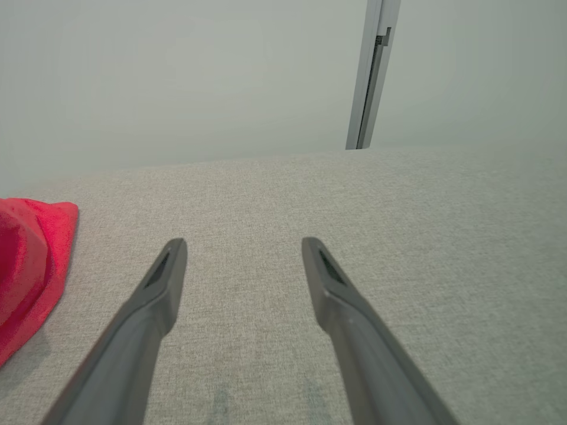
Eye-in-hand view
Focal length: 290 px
whether point (x=39, y=225) is farther from the viewer than point (x=202, y=86)
True or false? False.
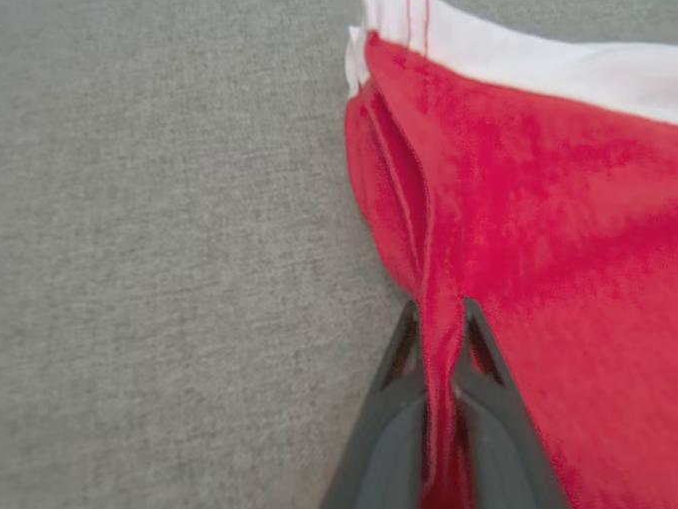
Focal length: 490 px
whether point (x=291, y=39) is farther from the viewer than point (x=399, y=269)
True or false? True.
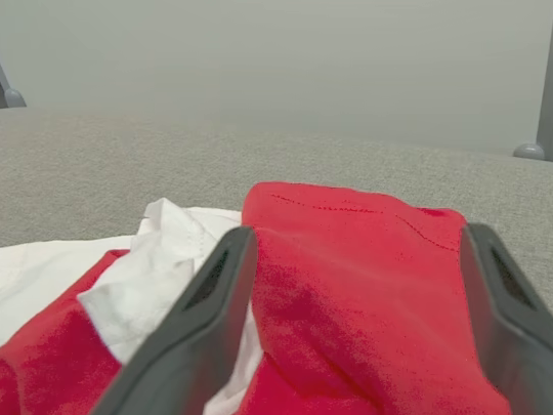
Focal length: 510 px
whether point (x=279, y=120) is farther from the viewer than point (x=239, y=137)
True or false? True.
